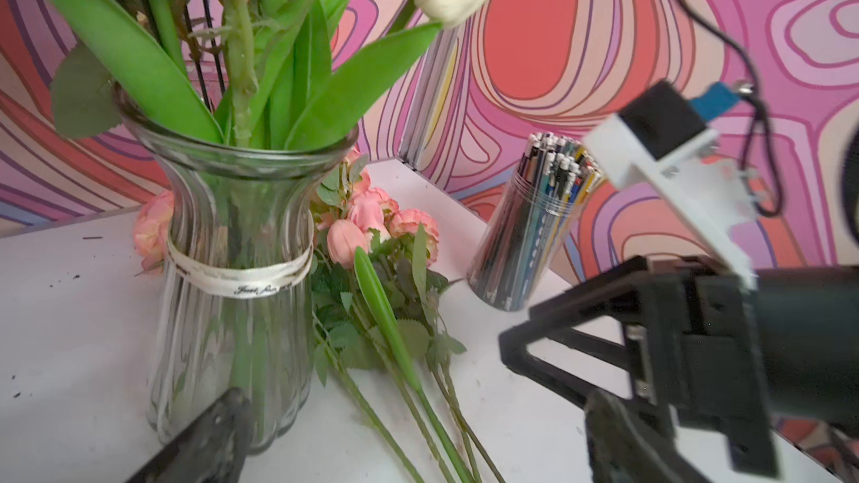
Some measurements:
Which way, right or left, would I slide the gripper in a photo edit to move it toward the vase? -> left
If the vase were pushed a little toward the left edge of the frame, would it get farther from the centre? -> yes
